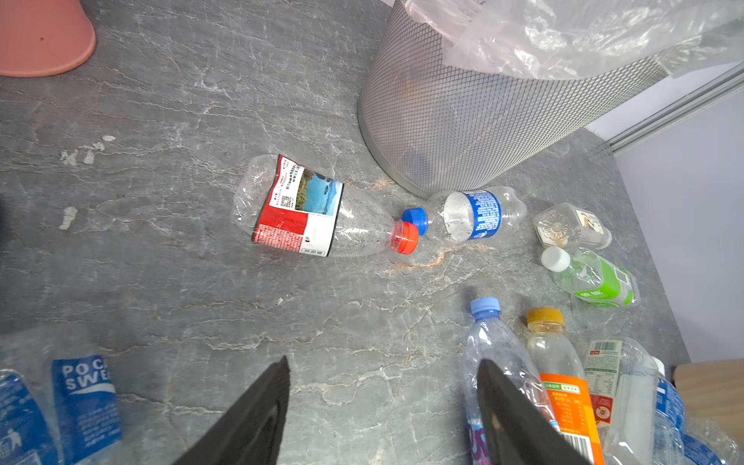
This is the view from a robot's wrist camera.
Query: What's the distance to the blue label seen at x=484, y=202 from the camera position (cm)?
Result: 31.1 cm.
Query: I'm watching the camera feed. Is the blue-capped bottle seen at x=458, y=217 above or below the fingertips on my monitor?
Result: In the photo, the blue-capped bottle seen at x=458, y=217 is above the fingertips.
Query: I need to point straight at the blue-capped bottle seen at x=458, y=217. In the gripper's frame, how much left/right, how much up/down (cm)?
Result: The sideways and vertical offset from the gripper's axis to the blue-capped bottle seen at x=458, y=217 is 9.7 cm to the right and 3.5 cm down.
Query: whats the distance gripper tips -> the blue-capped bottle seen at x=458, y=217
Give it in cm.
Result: The gap is 23.5 cm.
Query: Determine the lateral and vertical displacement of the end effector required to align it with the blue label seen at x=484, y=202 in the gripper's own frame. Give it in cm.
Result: To line the gripper up with the blue label seen at x=484, y=202 in its own frame, it should move 13.1 cm to the right and 2.6 cm down.
